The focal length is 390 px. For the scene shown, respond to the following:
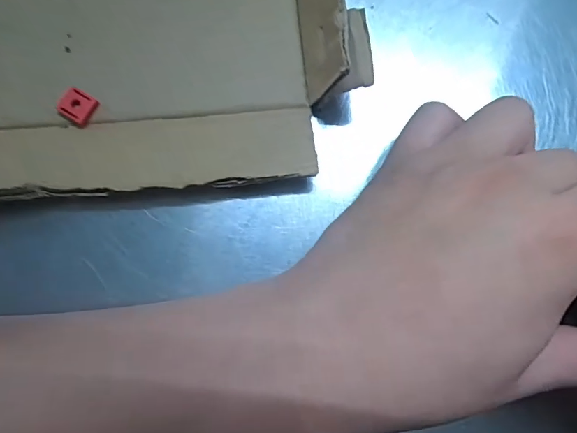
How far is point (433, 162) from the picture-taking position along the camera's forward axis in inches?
5.54

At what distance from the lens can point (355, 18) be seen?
0.529ft

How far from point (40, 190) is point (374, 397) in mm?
149

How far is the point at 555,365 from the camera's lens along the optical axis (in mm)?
127

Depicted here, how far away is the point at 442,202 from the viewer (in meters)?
0.12

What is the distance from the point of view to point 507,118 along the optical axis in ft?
0.48

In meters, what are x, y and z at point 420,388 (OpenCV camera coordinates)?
(0.037, 0.049, 0.111)

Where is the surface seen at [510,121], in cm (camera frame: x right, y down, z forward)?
(8.4, -3.6, 14.7)

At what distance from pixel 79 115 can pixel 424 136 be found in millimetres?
145

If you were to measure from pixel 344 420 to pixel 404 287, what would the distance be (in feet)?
0.13

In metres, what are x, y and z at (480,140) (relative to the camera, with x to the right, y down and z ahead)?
(0.070, -0.028, 0.142)

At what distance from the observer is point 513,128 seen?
147 millimetres

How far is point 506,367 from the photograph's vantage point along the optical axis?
11.4cm

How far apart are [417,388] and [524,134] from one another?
0.10 metres

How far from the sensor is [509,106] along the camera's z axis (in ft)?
0.49

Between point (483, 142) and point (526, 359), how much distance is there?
74 millimetres

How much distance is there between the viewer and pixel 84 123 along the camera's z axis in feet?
0.56
